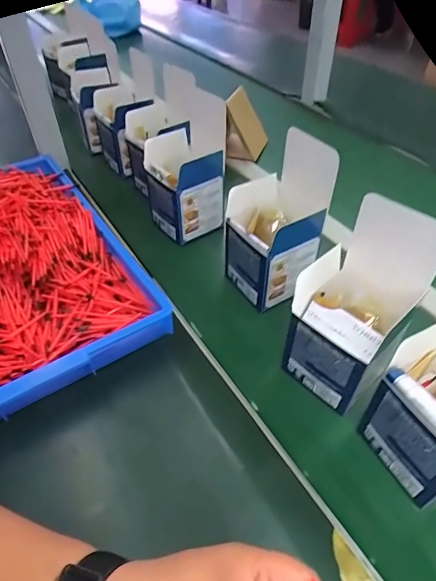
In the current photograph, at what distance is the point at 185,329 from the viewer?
0.45m

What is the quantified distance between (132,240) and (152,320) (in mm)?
290

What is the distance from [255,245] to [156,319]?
13.3cm

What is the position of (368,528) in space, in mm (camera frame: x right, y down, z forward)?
(148, 235, 397)

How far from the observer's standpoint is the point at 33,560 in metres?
0.26

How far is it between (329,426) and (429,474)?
0.348ft

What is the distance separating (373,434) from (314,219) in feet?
0.73

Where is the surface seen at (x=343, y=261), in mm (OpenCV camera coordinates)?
(124, -29, 401)

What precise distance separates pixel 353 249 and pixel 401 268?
0.165 feet

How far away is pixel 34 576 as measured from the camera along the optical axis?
0.25 meters

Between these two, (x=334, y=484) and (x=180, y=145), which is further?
(x=180, y=145)

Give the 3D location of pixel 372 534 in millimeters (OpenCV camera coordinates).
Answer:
(151, 239, 395)

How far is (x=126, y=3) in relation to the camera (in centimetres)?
145.8

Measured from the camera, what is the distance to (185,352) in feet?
1.51

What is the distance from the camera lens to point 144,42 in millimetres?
1596

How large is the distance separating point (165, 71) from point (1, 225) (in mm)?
326

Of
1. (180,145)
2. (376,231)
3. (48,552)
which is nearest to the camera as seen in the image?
(48,552)

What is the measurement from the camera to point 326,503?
1.389 ft

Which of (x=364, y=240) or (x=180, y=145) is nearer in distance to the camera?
(x=364, y=240)

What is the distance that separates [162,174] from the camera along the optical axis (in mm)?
558

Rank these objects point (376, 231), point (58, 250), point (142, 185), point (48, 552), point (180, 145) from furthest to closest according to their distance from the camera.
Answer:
point (142, 185)
point (180, 145)
point (58, 250)
point (376, 231)
point (48, 552)

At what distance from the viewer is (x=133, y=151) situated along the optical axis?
676 millimetres

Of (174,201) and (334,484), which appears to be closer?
(334,484)
